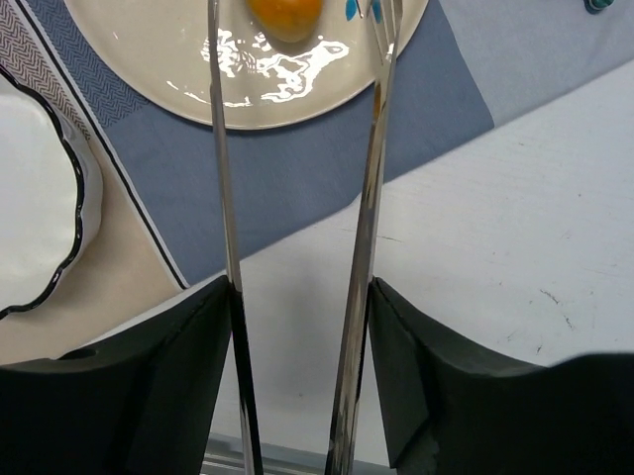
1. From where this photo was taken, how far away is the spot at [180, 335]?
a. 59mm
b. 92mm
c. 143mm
b
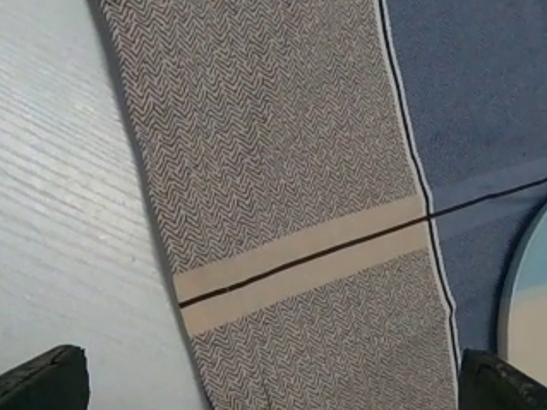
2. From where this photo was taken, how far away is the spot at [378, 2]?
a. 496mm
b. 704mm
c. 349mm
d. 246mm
c
